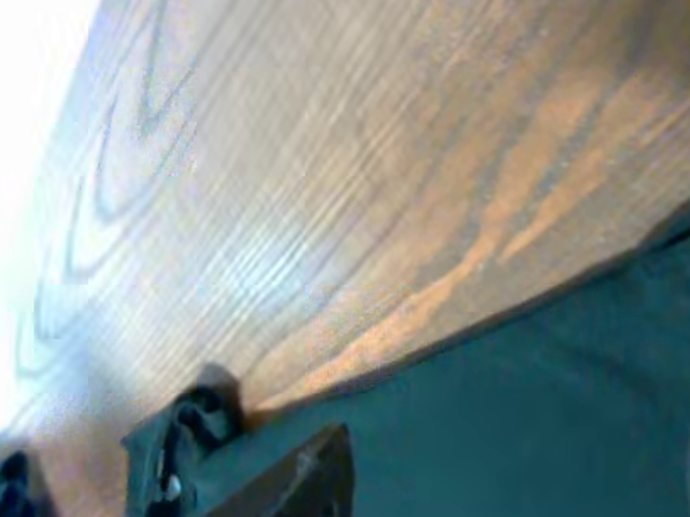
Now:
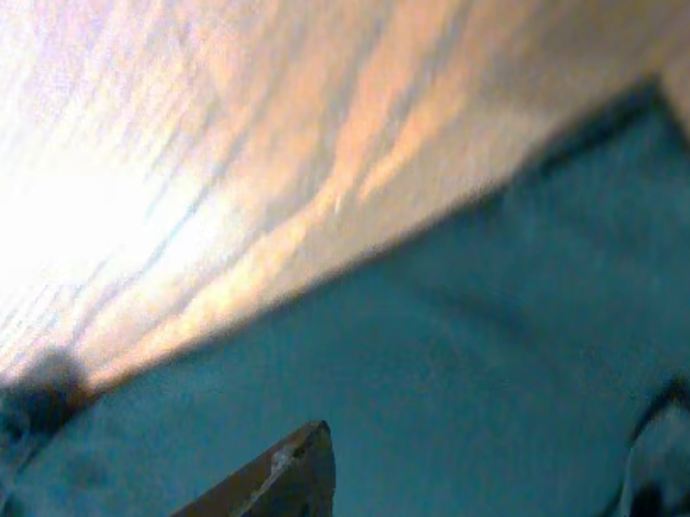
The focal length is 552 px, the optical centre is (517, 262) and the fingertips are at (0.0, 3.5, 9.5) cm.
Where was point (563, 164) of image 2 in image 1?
[684, 239]
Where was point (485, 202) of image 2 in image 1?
[613, 270]
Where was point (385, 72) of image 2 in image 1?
[527, 158]
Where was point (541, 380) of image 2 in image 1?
[662, 431]
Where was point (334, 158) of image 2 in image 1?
[480, 229]
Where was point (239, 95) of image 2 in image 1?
[402, 176]
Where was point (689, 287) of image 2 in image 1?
out of view
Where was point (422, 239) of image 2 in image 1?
[556, 300]
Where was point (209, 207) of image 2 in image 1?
[370, 267]
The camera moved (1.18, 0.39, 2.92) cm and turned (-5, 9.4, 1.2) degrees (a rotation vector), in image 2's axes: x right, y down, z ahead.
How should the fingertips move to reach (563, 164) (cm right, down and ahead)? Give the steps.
Match in image 1: (684, 239)
Lens distortion: small
Without the rotation = (684, 239) rotated by (5, -9.4, -1.2) degrees = (589, 190)
Disparity in x = 589 - 563 = 26 px
Pixels from centre = 589 - 517 = 72 px
Depth = (focal length * move right - pixels from centre * move ahead) / disparity = (552 * 1.18 - 72 * 2.92) / 26 = (651.36 - 210.24) / 26 = 441.12 / 26 = 17.0 cm
Right of the camera = (x - centre x) * depth / focal length = (563 - 517) * 17.0 / 552 = 1.4 cm
Down from the camera = (y - centre y) * depth / focal length = (164 - 262) * 17.0 / 552 = -3.0 cm
Offset = (right, down, depth) - fingertips = (1.4, -3.0, 17.0) - (0.0, 3.5, 9.5) = (1.4, -6.5, 7.5) cm
If I closed now, would that point be between the fingertips? no
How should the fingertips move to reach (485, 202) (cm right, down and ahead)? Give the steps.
Match in image 1: (613, 270)
Lens distortion: small
Without the rotation = (613, 270) rotated by (5, -9.4, -1.2) degrees = (521, 221)
Disparity in x = 521 - 485 = 36 px
Pixels from centre = 521 - 517 = 4 px
Depth = (focal length * move right - pixels from centre * move ahead) / disparity = (552 * 1.18 - 4 * 2.92) / 36 = (651.36 - 11.68) / 36 = 639.68 / 36 = 17.8 cm
Right of the camera = (x - centre x) * depth / focal length = (485 - 517) * 17.8 / 552 = -1.0 cm
Down from the camera = (y - centre y) * depth / focal length = (202 - 262) * 17.8 / 552 = -1.9 cm
Offset = (right, down, depth) - fingertips = (-1.0, -1.9, 17.8) - (0.0, 3.5, 9.5) = (-1.0, -5.4, 8.3) cm
If I closed now, would that point be between the fingertips? no
